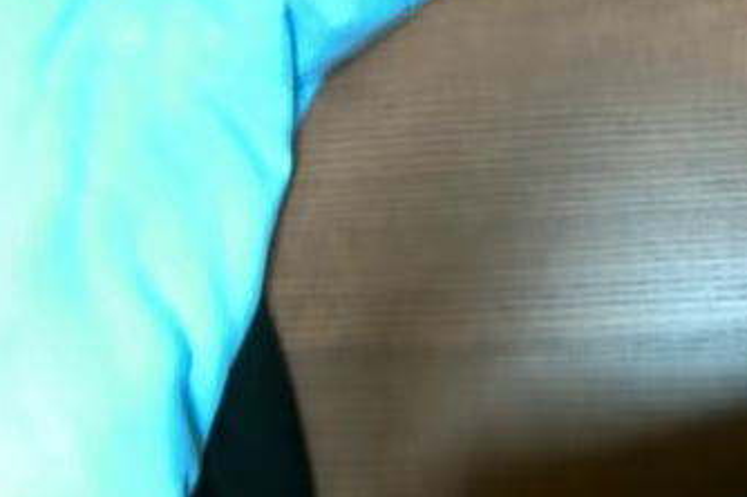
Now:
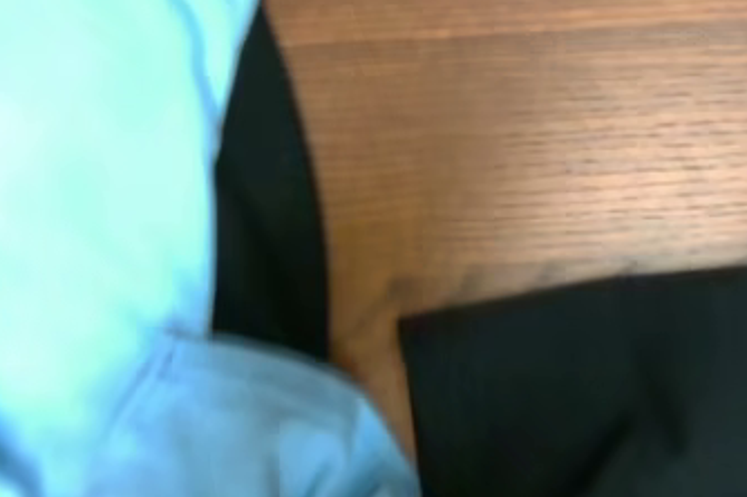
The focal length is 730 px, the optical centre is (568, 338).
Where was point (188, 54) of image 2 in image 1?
[175, 379]
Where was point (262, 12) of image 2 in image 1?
[267, 314]
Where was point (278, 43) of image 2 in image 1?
[283, 348]
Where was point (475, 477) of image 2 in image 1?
out of view
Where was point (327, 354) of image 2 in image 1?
out of view
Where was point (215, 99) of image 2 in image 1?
[203, 423]
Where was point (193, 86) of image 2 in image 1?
[177, 414]
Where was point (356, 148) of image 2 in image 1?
[361, 464]
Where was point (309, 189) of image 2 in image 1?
out of view
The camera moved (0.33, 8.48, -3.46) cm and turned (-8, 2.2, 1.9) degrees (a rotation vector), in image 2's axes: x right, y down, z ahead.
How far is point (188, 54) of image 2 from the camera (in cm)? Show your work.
Same point in image 1: (175, 379)
Lens distortion: small
Without the rotation = (175, 379) rotated by (8, -2.2, -1.9) degrees = (138, 290)
Disparity in y = 290 − 54 = 236 px
Pixels from centre = 290 − 338 = -48 px
Depth = (focal length × move down − pixels from centre × move ahead) ÷ disparity = (730 × 8.48 − (-48) × (-3.46)) ÷ 236 = (6190.4 − 166.08) ÷ 236 = 6024.32 ÷ 236 = 25.5 cm
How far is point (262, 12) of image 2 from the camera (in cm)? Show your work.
Same point in image 1: (267, 314)
Lens distortion: small
Without the rotation = (267, 314) rotated by (8, -2.2, -1.9) degrees = (227, 220)
Disparity in y = 220 − 12 = 208 px
Pixels from centre = 220 − 338 = -118 px
Depth = (focal length × move down − pixels from centre × move ahead) ÷ disparity = (730 × 8.48 − (-118) × (-3.46)) ÷ 208 = (6190.4 − 408.28) ÷ 208 = 5782.12 ÷ 208 = 27.8 cm
